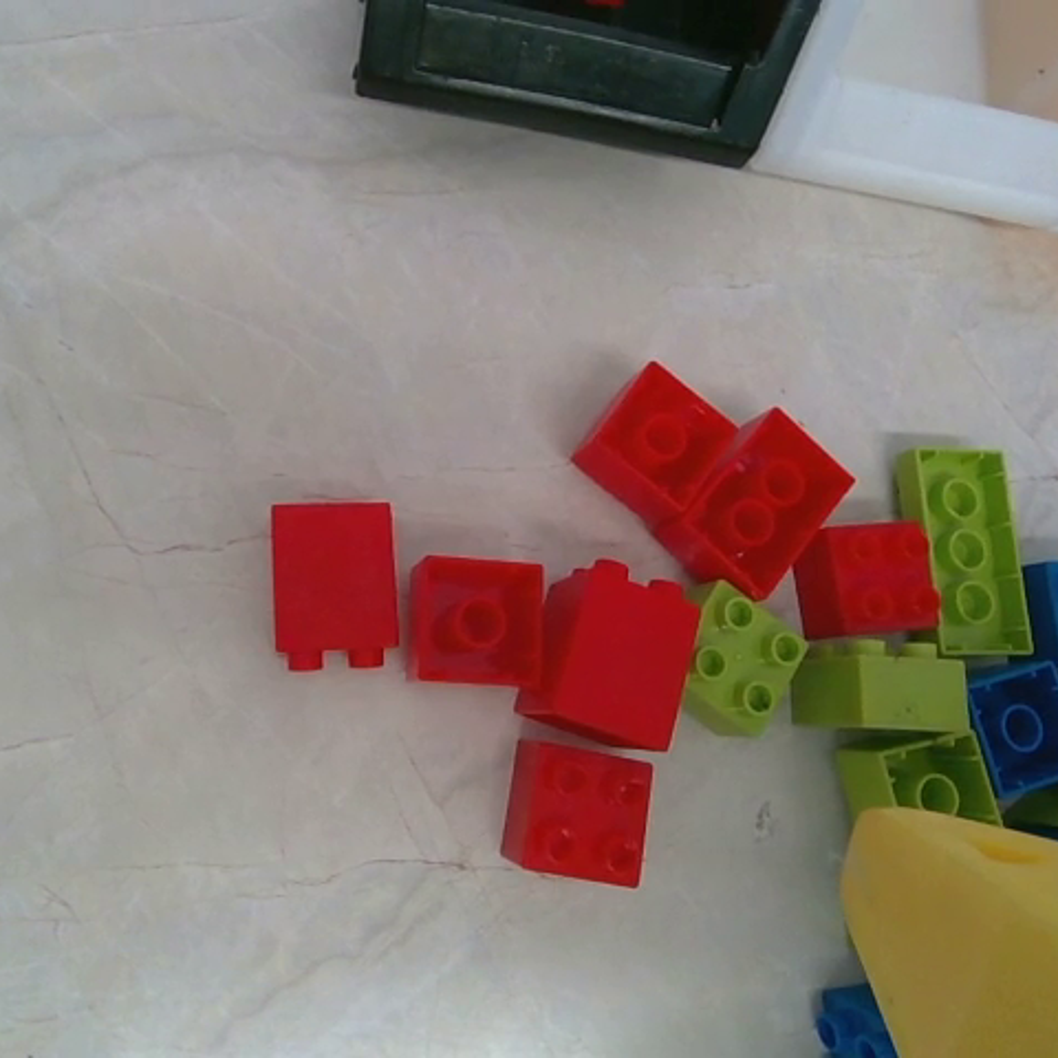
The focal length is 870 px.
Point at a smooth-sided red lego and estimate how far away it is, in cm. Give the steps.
Position in the image: (333, 578)
Edges: (335, 503), (335, 651)
Span in the image = 651 - 503 = 148 px
Real span ≈ 3.8 cm
Depth = focal length * real span / span in the image = 870 * 3.8 / 148 = 22.3 cm
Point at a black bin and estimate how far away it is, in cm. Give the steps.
Position in the image: (571, 80)
Edges: (355, 82), (785, 82)
Span in the image = 785 - 355 = 430 px
Real span ≈ 12.1 cm
Depth = focal length * real span / span in the image = 870 * 12.1 / 430 = 24.5 cm
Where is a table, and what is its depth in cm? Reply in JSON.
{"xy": [45, 333], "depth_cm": 23.8}
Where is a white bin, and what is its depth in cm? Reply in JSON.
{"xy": [948, 157], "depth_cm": 25.9}
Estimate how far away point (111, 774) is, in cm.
21.9
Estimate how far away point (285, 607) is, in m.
0.22
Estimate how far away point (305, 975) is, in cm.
21.7
